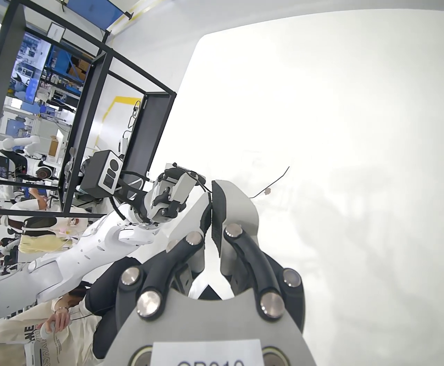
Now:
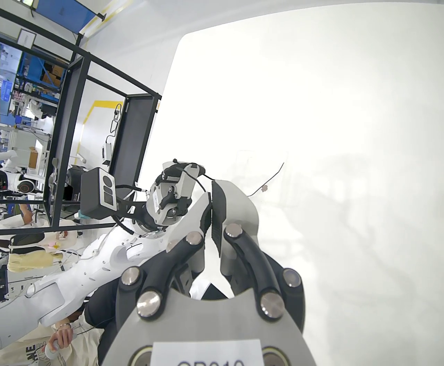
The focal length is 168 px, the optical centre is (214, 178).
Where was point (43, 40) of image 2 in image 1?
[71, 35]
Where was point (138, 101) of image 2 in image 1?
[156, 99]
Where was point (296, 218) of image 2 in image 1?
[296, 225]
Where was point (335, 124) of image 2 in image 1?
[345, 131]
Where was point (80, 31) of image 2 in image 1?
[108, 28]
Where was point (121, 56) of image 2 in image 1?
[144, 55]
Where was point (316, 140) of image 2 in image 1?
[324, 147]
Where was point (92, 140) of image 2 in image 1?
[110, 134]
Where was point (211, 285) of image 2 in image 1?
[208, 286]
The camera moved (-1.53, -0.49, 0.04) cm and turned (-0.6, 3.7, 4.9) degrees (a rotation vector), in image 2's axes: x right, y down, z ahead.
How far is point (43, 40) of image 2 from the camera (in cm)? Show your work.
Match in image 1: (71, 35)
Lens distortion: too large to triangulate
Depth: about 306.5 cm
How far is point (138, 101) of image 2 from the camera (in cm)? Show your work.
Match in image 1: (156, 99)
Lens distortion: small
Without the rotation = (156, 99) rotated by (0.6, -3.7, -4.9) degrees = (136, 101)
Disparity in x = 136 - 138 = -2 px, too small to triangulate
Depth: about 107.0 cm
